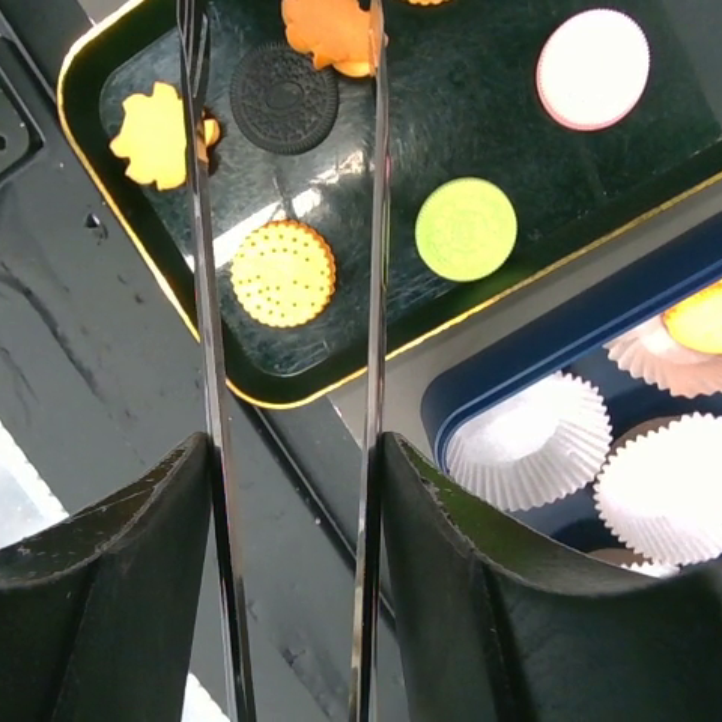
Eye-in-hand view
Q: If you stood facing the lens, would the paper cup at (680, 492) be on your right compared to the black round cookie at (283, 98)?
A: no
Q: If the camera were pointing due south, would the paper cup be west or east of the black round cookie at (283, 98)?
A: west
